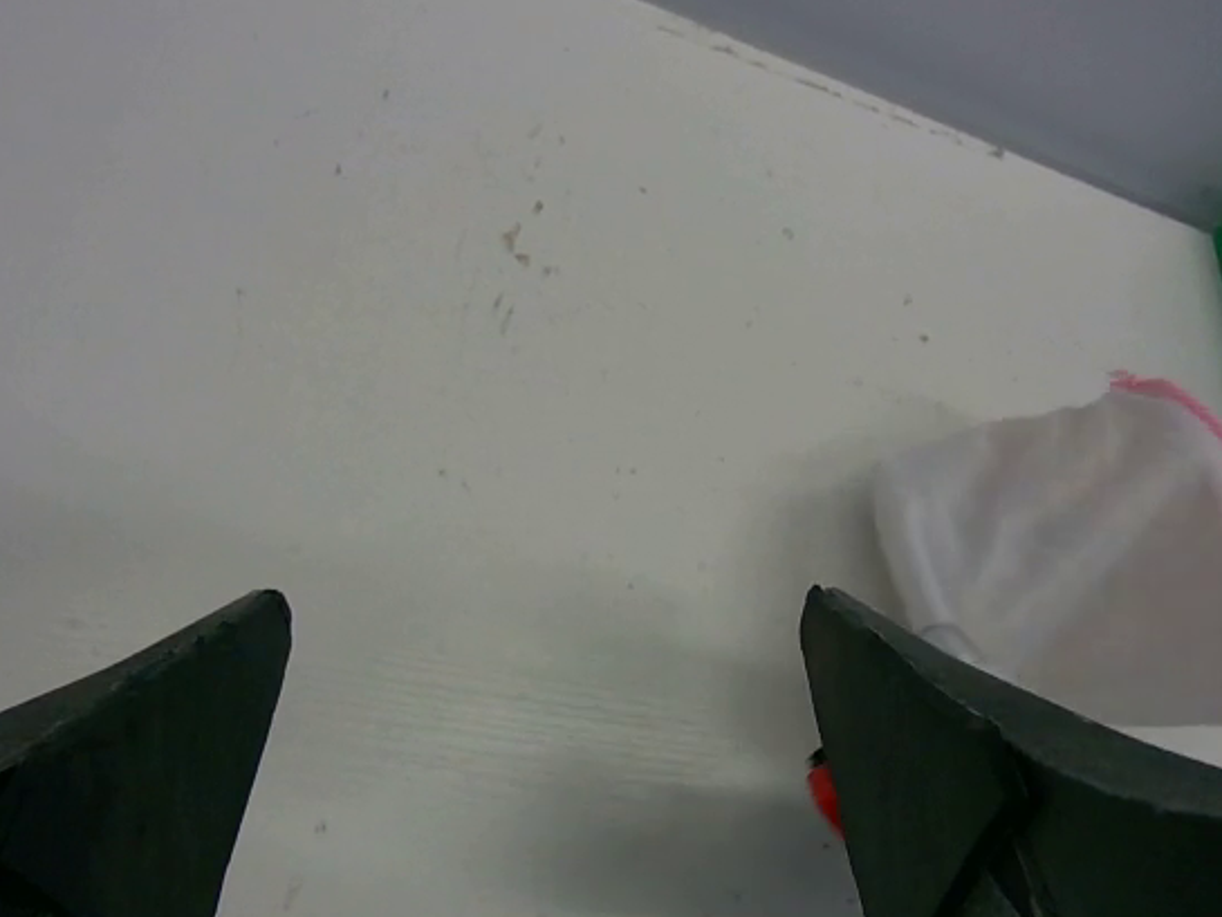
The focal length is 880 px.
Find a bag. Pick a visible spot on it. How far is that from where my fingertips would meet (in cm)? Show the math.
Where the fingertips would meet: pixel (555, 598), depth ≈ 14.8 cm
Bag: pixel (1099, 552), depth ≈ 38.4 cm
Ahead = object depth − fingertip depth = 38.4 − 14.8 = 23.6 cm
Right of the fingertips ≈ 22.8 cm
Down from the fingertips ≈ 2.0 cm
Straight-line distance = √(ahead² + right² + down²) = √(23.6² + 22.8² + 2.0²) = 32.9 cm
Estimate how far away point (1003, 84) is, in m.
0.66
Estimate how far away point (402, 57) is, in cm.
49.0
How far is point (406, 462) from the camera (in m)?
0.39
